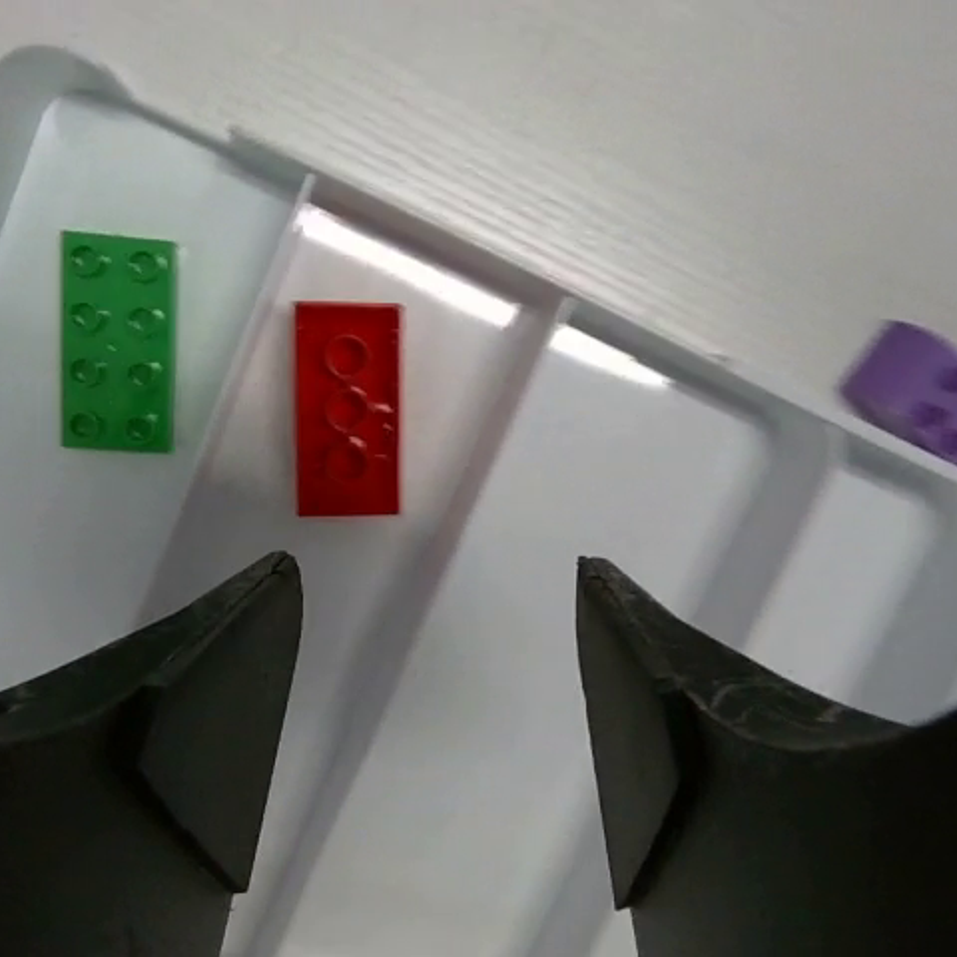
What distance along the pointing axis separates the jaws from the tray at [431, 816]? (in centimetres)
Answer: 0.6cm
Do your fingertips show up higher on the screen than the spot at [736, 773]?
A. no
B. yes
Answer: B. yes
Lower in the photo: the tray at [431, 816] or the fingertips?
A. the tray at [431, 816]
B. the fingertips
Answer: A. the tray at [431, 816]
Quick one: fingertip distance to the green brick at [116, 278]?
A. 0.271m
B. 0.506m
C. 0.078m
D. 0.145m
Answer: D. 0.145m
